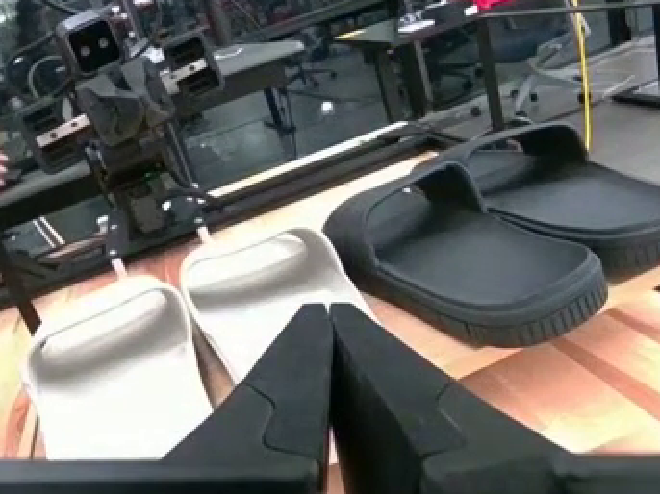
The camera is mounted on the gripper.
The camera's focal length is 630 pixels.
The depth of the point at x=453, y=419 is 6.8 cm.
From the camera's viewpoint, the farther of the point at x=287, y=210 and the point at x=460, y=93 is the point at x=460, y=93.
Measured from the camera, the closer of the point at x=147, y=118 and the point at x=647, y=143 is the point at x=147, y=118.
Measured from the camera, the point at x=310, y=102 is 391.9 cm away.
